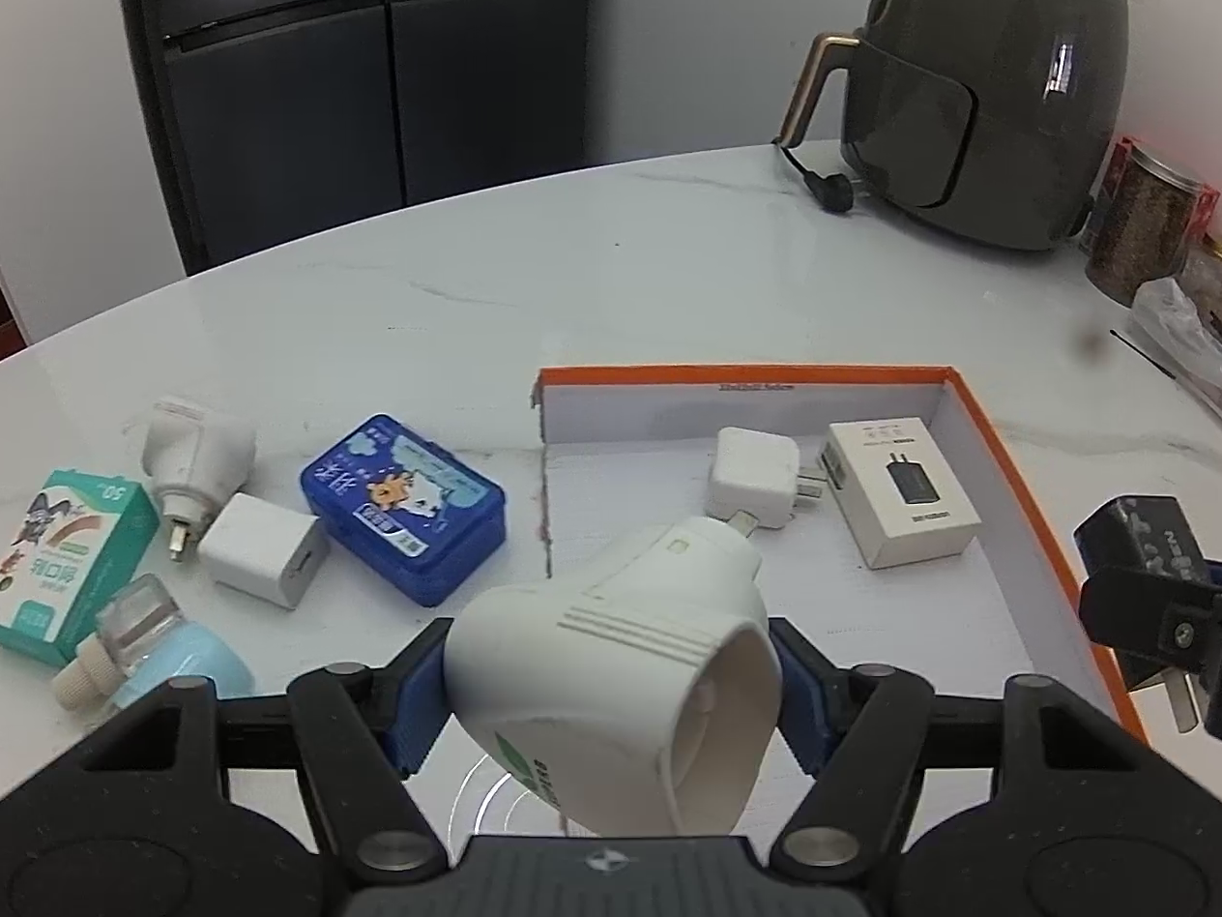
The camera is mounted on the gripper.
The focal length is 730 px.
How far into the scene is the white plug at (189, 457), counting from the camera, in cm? It's roughly 30.6 cm from the lens.
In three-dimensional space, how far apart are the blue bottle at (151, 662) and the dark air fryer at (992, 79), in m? Around 0.659 m, point to point.
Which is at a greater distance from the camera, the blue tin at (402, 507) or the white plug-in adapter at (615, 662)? My answer is the blue tin.
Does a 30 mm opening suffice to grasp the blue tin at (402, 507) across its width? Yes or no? No.
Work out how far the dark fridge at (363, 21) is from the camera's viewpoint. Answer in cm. That's 102.1 cm.
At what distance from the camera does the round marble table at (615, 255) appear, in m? Depth: 0.521 m.
